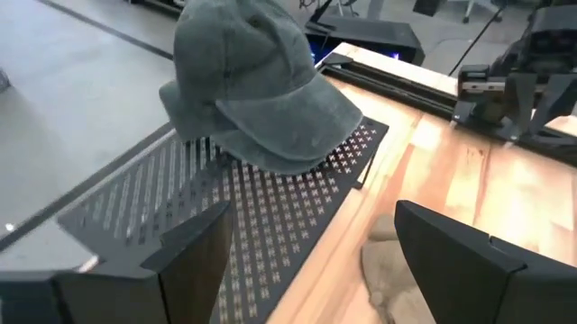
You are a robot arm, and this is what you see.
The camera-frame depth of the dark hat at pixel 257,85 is 302 mm.
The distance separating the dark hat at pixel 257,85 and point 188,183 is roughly 123 mm.
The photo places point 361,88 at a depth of 682 mm.
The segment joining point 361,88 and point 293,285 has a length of 483 mm.
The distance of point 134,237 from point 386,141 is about 461 mm.
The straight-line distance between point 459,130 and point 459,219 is 226 mm.
